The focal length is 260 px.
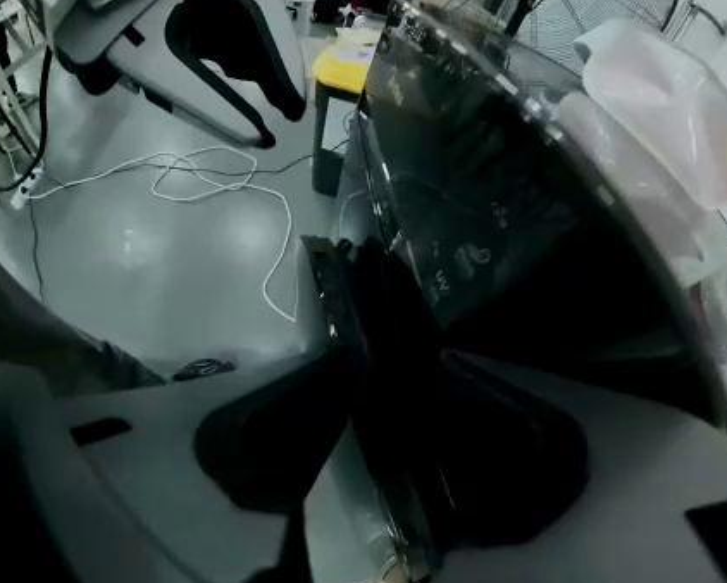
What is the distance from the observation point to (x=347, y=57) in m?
0.62

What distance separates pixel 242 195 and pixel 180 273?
1.284 feet

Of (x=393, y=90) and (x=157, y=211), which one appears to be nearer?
(x=393, y=90)

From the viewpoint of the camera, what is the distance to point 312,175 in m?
1.02

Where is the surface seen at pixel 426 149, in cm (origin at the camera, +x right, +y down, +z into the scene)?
(3.1, -7.0, 11.4)

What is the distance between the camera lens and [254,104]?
1211mm

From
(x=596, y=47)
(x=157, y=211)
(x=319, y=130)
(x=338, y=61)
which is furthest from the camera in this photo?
(x=157, y=211)

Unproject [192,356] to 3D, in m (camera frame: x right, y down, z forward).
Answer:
(-0.529, 0.217, 0.769)

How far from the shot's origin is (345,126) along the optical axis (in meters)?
0.74

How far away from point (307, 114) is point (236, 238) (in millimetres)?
880

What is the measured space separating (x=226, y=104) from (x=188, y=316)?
880 millimetres

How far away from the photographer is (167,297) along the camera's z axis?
2.633ft

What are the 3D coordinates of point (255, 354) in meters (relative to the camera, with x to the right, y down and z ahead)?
(-0.333, 0.202, 0.814)

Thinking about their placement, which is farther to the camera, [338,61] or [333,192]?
[333,192]

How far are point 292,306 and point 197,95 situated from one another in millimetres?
818

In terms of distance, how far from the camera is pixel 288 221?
3.268ft

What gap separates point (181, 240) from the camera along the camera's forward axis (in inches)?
34.41

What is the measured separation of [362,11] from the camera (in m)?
0.93

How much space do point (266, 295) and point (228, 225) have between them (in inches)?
12.83

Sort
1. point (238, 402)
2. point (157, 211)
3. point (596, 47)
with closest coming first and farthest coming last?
1. point (238, 402)
2. point (596, 47)
3. point (157, 211)

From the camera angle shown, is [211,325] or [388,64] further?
[211,325]

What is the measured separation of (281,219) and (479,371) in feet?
3.38

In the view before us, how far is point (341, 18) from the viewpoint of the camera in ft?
6.56
